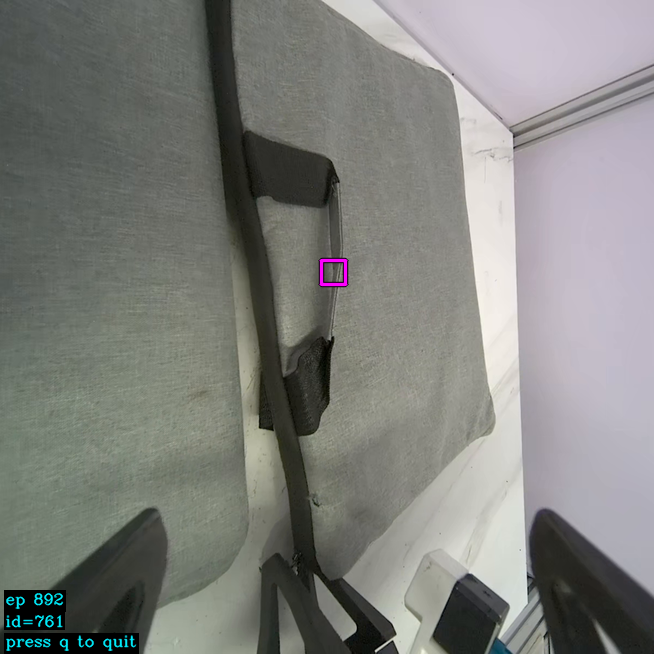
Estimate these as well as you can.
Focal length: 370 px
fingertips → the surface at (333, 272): 7 inches.
